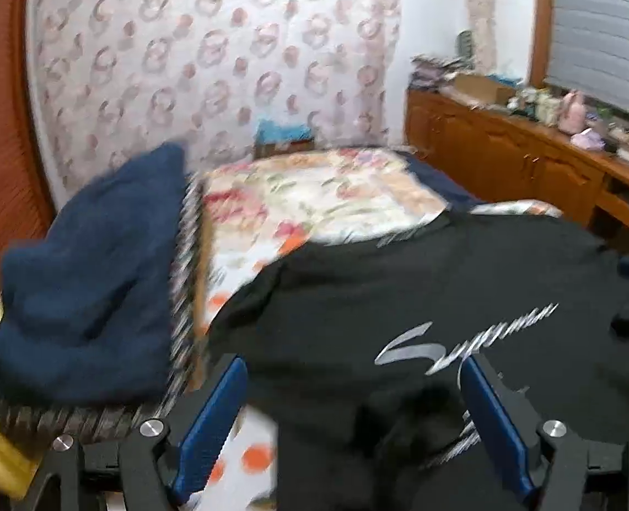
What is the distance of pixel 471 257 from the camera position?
1.166ft

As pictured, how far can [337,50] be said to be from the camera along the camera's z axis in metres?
1.819

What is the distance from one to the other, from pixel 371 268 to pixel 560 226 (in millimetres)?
331

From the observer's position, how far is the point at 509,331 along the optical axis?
0.268m

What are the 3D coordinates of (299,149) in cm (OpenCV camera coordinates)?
(-9.4, -58.8, 184.1)

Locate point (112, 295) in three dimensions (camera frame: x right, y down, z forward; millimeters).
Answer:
(-137, 24, 200)

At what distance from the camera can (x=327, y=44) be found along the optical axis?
70.27 inches

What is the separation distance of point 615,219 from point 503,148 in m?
0.648

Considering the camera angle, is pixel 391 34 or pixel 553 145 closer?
pixel 553 145

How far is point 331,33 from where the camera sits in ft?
5.740

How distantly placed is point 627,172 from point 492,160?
28.76 inches

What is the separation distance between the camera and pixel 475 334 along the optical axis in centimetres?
26.7

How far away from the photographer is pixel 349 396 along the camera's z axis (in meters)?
0.221

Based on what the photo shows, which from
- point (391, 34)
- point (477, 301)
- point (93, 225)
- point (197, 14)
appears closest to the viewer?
point (93, 225)

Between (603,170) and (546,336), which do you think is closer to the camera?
(546,336)

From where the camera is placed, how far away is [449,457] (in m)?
0.179

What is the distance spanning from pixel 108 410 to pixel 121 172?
22.6 cm

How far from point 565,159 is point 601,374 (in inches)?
50.41

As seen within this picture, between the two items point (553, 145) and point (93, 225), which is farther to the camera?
point (553, 145)

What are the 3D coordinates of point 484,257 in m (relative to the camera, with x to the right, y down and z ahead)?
(0.194, 0.001, 0.357)

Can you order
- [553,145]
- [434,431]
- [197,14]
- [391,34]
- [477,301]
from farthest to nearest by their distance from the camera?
[391,34] → [197,14] → [553,145] → [477,301] → [434,431]

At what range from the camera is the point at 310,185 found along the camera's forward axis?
3.839ft

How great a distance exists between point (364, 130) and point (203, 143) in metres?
1.037
